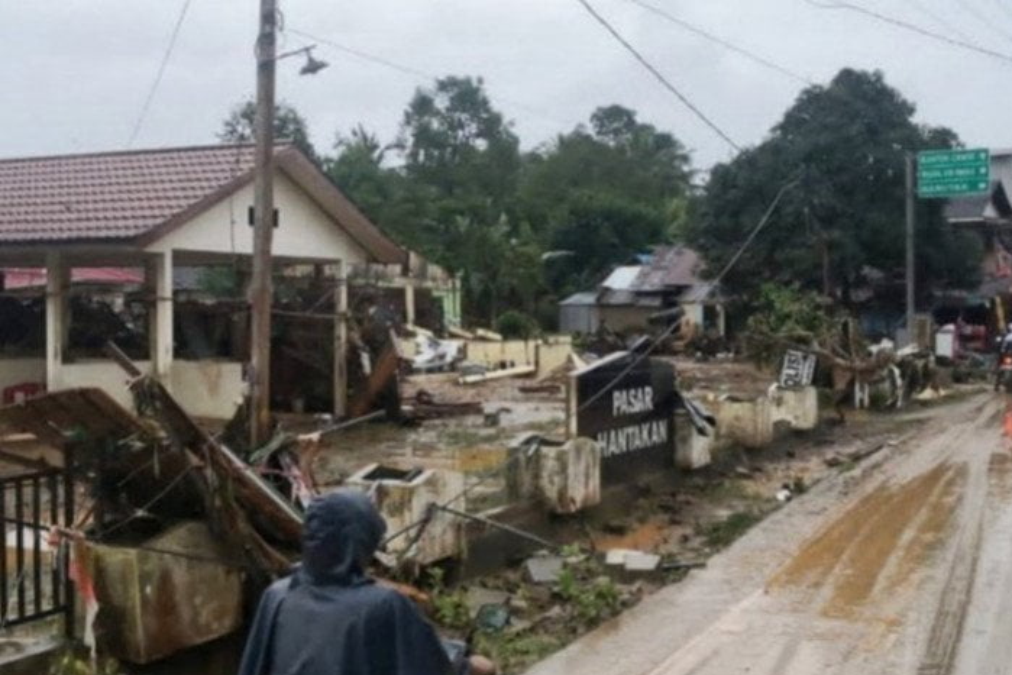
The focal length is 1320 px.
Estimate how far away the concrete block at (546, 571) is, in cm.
1068.8
